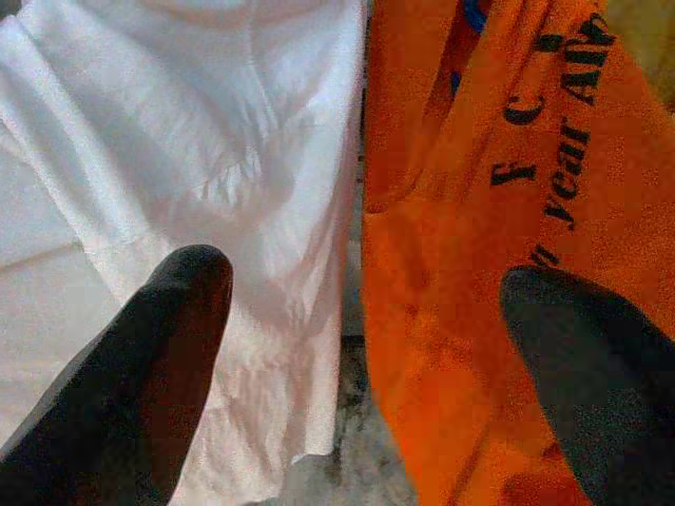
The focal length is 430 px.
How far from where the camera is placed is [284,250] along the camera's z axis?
1.021ft

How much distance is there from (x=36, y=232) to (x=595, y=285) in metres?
0.240

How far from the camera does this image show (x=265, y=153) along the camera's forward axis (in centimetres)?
27.9

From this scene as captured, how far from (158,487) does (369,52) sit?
29.3 cm

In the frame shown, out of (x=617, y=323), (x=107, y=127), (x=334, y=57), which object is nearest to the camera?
(x=617, y=323)

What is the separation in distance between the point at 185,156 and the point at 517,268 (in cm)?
19.6

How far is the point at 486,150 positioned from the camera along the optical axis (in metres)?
0.233

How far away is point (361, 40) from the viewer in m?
0.293

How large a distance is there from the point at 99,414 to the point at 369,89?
0.285 metres

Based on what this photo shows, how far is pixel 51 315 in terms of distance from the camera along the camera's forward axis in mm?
233

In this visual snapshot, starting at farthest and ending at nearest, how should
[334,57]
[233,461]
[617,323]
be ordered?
[233,461] > [334,57] > [617,323]

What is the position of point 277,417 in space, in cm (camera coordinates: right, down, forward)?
(-5.2, 14.4, 37.2)

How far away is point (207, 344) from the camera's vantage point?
0.280 feet

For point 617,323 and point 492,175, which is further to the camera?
point 492,175

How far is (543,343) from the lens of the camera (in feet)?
0.278

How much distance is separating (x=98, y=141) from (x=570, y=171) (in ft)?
0.787

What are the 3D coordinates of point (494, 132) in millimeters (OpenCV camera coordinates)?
(83, -65, 226)

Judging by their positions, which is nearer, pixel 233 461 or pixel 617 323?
pixel 617 323

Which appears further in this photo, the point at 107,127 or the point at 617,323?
the point at 107,127

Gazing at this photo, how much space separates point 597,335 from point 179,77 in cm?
23.1

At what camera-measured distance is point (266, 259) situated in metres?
0.299

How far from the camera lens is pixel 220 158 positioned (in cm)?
25.5

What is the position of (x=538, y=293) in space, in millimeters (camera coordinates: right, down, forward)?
(41, 8, 87)
